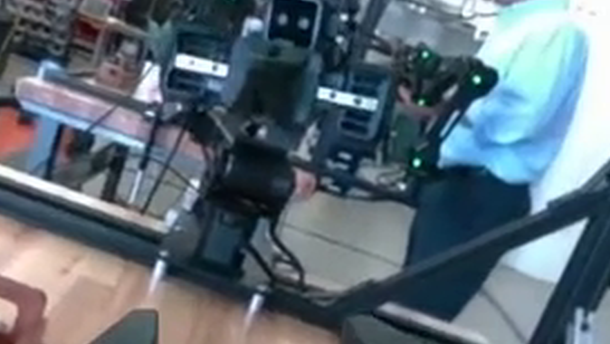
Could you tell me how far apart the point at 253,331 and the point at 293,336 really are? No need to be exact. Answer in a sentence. The estimated distance from the point at 293,336 to the point at 253,331 is 5 cm.
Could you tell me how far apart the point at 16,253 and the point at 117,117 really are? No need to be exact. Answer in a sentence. The estimated distance from the point at 117,117 to the point at 16,253 is 146 cm.
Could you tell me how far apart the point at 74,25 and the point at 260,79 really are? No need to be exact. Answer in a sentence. The estimated distance from the point at 260,79 to the point at 74,25 is 387 cm.
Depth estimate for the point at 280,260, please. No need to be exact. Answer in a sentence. The estimated depth of the point at 280,260 from the camera is 84 cm.
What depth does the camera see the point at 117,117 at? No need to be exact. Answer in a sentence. The range from the camera to the point at 117,117 is 207 cm.
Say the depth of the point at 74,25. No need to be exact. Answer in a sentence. The photo places the point at 74,25 at a depth of 412 cm.
